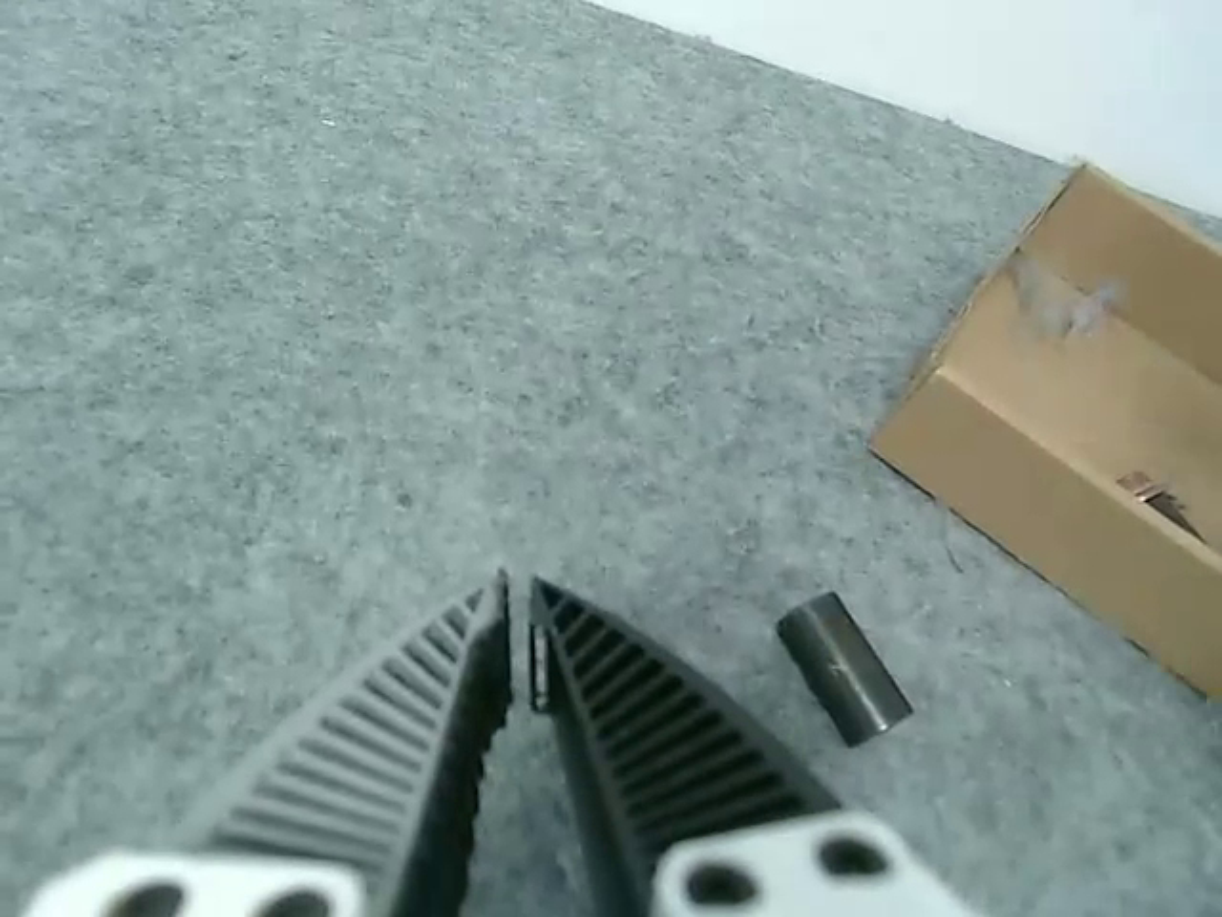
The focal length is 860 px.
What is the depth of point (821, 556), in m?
0.23
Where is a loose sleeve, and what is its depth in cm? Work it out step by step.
Pixel: (841, 665)
Edge pixels: (812, 688), (872, 648)
Apparent size = √((872 − 812)² + (688 − 648)²) = 72 px
True size ≈ 1.6 cm
Depth = focal length × true size ÷ apparent size = 860 × 1.6 ÷ 72 = 19.1 cm
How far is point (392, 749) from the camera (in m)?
0.09
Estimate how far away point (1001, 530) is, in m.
0.24
